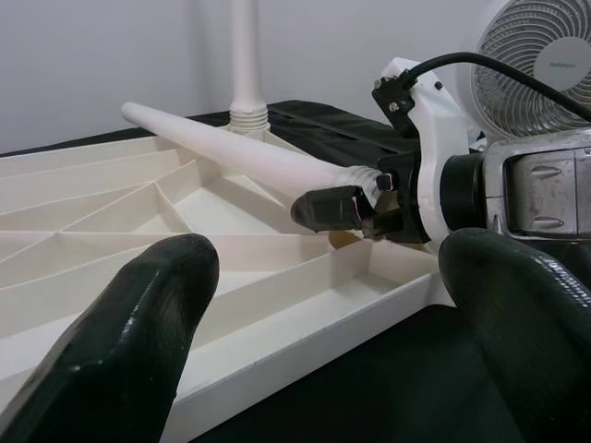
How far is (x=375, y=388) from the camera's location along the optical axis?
0.195 metres

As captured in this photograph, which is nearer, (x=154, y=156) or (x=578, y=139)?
(x=578, y=139)

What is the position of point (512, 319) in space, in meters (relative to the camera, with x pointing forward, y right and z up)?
(0.076, 0.043, -0.020)

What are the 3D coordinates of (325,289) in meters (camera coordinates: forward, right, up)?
(0.254, 0.018, -0.047)

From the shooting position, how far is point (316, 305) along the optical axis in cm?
24.2

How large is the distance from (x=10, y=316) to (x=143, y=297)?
19.6 cm

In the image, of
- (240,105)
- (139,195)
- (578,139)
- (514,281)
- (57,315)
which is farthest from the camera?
(240,105)

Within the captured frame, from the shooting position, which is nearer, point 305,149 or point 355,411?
point 355,411

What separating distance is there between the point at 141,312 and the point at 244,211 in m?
0.292

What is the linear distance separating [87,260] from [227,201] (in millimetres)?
143

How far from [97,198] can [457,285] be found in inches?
11.58

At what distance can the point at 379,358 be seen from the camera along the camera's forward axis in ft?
0.690

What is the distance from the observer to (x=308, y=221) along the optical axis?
0.267 metres

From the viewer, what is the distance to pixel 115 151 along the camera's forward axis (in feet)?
1.260

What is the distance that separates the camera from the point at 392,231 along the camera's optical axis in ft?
0.789

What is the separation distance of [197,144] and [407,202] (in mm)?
230

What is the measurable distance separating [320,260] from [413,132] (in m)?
0.098

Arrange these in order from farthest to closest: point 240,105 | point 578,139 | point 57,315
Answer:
1. point 240,105
2. point 57,315
3. point 578,139

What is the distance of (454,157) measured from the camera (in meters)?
0.210

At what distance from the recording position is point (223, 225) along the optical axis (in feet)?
1.087

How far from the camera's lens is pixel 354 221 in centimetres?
23.6

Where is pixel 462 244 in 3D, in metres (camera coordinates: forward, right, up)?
(0.093, 0.040, -0.006)

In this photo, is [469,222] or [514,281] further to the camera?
[469,222]
